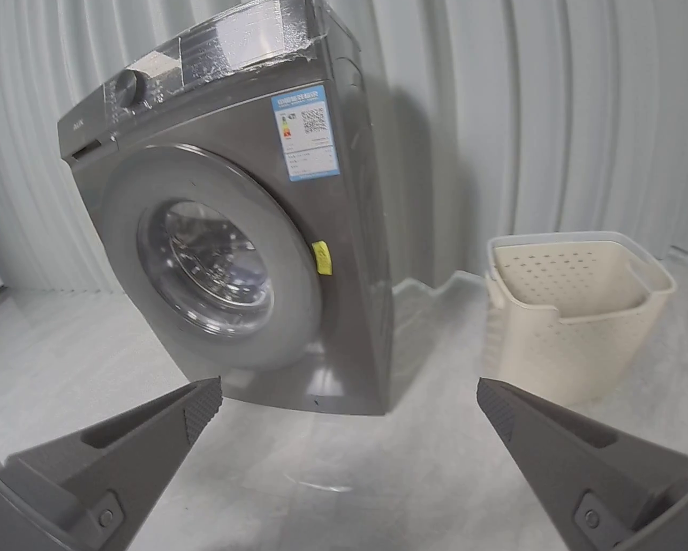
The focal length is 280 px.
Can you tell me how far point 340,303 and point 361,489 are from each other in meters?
0.433

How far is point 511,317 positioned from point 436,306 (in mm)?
511

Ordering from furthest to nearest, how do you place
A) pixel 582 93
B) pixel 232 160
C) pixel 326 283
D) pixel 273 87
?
pixel 582 93 > pixel 326 283 > pixel 232 160 > pixel 273 87

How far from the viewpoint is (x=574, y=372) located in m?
0.480

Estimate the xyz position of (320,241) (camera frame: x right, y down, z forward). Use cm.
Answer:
(-3.3, -4.8, 39.4)

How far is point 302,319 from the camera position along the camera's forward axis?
491 millimetres

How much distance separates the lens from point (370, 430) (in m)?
0.647

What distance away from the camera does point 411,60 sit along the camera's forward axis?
2.018ft

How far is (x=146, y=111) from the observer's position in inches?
12.13

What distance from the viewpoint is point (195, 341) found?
1.920 feet

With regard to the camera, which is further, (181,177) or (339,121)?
(181,177)

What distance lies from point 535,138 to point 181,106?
0.932 m

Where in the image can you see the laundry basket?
(578, 334)

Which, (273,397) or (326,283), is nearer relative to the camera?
(326,283)

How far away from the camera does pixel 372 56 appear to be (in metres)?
0.645

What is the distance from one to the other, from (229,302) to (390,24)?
852 mm

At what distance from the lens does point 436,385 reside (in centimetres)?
71.4

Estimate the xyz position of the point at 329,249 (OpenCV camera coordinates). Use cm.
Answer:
(-2.1, -3.7, 39.9)
